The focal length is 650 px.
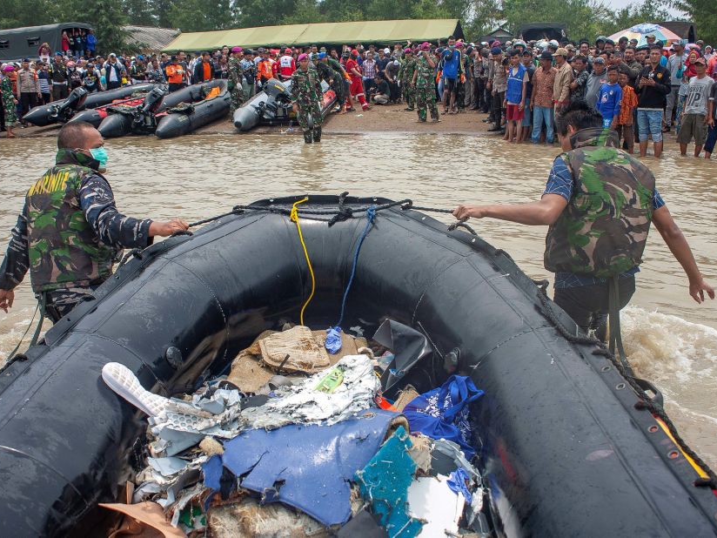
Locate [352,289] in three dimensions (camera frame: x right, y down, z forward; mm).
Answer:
(-32, 115, 3664)

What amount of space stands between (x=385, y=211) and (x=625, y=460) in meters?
2.20

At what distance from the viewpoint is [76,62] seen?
21.4 m

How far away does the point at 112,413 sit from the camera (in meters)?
2.42

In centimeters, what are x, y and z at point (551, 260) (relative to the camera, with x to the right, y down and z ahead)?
(101, -4, 343)

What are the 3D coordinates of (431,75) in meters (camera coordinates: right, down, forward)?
(1.60, -4.27, 14.35)

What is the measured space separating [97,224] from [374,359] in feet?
4.92

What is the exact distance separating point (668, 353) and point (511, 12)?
41801mm

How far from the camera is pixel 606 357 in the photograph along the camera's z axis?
99.4 inches

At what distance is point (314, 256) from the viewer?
3.67 m

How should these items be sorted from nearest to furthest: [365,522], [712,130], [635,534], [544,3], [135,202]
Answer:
1. [635,534]
2. [365,522]
3. [135,202]
4. [712,130]
5. [544,3]

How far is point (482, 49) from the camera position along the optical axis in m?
14.8

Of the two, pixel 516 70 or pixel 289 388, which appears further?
pixel 516 70

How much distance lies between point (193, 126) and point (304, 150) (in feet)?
14.3

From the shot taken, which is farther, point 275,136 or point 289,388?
point 275,136

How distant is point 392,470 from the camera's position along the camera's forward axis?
7.06 feet

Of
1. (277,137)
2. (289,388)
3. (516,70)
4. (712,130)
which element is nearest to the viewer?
(289,388)

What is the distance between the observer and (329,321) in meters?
3.78

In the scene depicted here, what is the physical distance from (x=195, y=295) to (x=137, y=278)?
295 mm

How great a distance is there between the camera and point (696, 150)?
1030 cm

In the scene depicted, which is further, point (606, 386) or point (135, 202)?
point (135, 202)

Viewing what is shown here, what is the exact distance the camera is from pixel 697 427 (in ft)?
11.2

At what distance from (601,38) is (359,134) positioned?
584 centimetres
